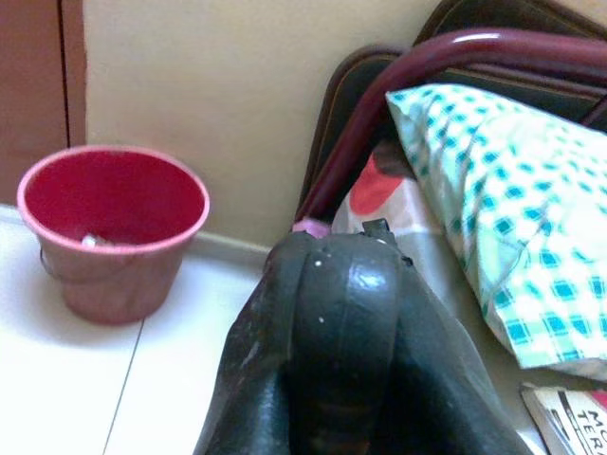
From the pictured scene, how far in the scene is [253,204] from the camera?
89.3 cm

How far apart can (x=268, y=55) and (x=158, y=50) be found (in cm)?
18.7

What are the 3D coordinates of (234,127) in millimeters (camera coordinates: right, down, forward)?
(-139, -182, 759)

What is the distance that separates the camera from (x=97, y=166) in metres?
0.76

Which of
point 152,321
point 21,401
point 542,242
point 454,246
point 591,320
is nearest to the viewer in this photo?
point 591,320

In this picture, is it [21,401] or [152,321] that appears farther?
[152,321]

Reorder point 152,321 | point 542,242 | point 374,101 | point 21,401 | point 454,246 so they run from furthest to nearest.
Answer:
1. point 152,321
2. point 21,401
3. point 374,101
4. point 454,246
5. point 542,242

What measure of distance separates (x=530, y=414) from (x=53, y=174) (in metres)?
0.79

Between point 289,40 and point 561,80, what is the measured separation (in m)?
0.43

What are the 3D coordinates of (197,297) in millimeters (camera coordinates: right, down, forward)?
(-256, 182, 913)

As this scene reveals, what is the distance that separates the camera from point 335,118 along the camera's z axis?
683 millimetres

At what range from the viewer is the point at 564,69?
57.4 centimetres

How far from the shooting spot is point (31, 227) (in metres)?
0.60

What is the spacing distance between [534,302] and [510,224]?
8.5 centimetres

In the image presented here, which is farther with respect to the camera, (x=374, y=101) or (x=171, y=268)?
(x=171, y=268)

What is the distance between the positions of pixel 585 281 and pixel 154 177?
741 millimetres

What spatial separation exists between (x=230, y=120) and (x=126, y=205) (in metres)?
0.31

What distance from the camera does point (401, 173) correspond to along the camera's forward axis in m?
0.53

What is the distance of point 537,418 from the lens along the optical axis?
32.3 centimetres

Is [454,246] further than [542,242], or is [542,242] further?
[454,246]

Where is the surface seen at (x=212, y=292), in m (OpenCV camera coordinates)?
(-0.224, 0.175, 0.933)

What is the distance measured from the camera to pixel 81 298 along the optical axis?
28.87 inches

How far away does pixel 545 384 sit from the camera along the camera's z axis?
34.0 cm
